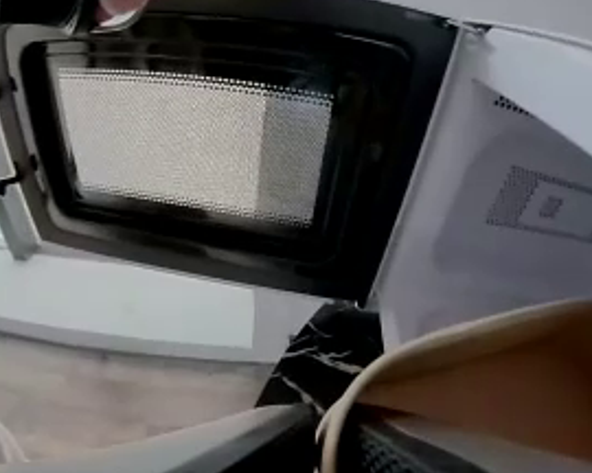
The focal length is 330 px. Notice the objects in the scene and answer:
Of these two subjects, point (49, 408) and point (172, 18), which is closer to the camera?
point (172, 18)

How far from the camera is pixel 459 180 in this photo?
0.199 m

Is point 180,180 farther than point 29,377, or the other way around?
point 29,377

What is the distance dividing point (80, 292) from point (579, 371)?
129.0cm

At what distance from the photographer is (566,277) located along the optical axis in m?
0.264

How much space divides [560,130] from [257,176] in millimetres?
198

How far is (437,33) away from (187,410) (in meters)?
1.011

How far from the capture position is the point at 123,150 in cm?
25.2

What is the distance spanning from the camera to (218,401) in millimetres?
890

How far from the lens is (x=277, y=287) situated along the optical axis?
0.295 meters

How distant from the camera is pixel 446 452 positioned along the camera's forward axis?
0.069m

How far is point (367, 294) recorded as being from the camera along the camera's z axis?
0.286 m

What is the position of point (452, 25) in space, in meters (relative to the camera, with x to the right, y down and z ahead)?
(0.085, -0.119, 0.154)

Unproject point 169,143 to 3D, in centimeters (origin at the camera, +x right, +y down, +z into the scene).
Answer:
(-9.7, -7.1, 24.4)

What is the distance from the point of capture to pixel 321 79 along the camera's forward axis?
19.5 cm

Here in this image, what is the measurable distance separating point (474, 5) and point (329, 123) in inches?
17.01

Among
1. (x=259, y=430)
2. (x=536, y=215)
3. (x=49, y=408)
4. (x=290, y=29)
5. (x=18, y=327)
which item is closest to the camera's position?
(x=259, y=430)

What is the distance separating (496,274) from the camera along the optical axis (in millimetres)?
265

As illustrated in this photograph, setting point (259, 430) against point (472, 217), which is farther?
point (472, 217)

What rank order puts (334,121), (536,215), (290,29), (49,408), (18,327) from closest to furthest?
1. (290,29)
2. (334,121)
3. (536,215)
4. (49,408)
5. (18,327)

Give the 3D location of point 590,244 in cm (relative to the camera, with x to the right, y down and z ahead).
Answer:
(28.1, 0.6, 24.8)

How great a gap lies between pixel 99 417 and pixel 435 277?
101.5cm

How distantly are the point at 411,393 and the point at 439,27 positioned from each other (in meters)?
0.185
